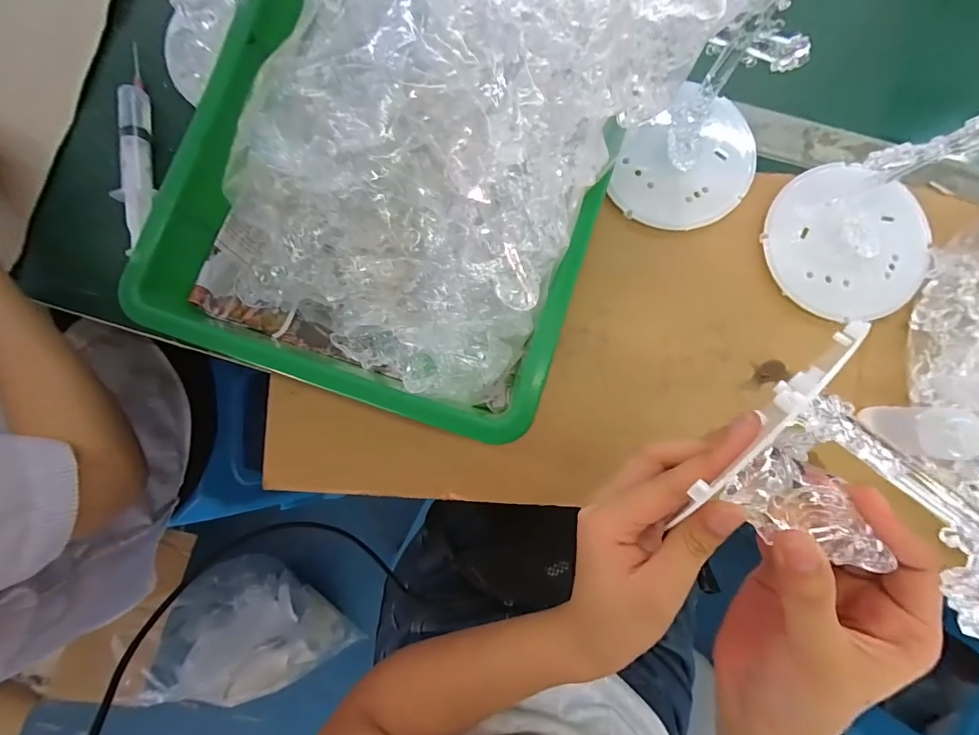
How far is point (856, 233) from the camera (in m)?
0.333
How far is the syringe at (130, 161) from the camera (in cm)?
35.8
